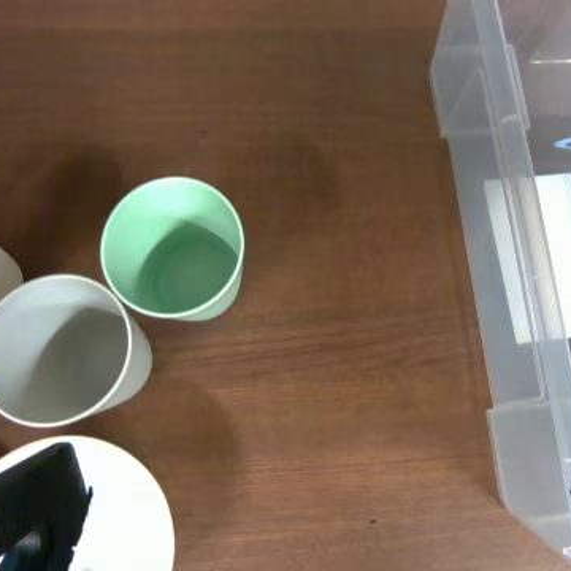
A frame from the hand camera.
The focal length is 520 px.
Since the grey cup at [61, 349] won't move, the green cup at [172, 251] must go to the left in the image to meet it.
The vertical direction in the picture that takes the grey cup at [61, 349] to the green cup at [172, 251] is up.
